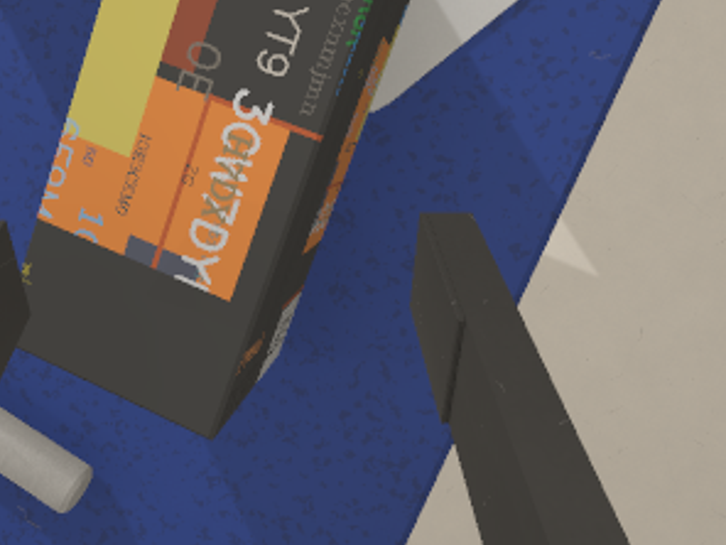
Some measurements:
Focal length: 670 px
Operator: Where along the depth axis is the box at x=212, y=123, counting from the camera?
A: 16 millimetres
B: 57 millimetres
C: 30 millimetres
D: 109 millimetres
Robot: D
Operator: What is the true 3D distance from the box at x=212, y=123 to the spot at pixel x=295, y=359?
A: 77 millimetres
B: 40 millimetres
C: 284 millimetres
D: 148 millimetres
Robot: A
Operator: Compare the depth of the spot at pixel x=680, y=96 and the spot at pixel x=295, y=359. Which is farther?
A: the spot at pixel x=295, y=359
B: the spot at pixel x=680, y=96
Robot: B
Operator: Which of these two is further from the camera: the spot at pixel x=616, y=69, the spot at pixel x=172, y=322?
A: the spot at pixel x=616, y=69
B: the spot at pixel x=172, y=322
Robot: A
Operator: How far away from the viewer does the spot at pixel x=565, y=104 sit?
A: 43 millimetres
B: 150 millimetres
C: 80 millimetres
Robot: B
Operator: If I drew a straight line from the spot at pixel x=680, y=96 to the spot at pixel x=565, y=104, how long would it be?
A: 932 millimetres
B: 513 millimetres
C: 1694 millimetres
D: 3077 millimetres
Robot: A
Operator: Give the depth of the spot at pixel x=23, y=79 relative to the camera.
A: 163 millimetres
B: 303 millimetres
Robot: A
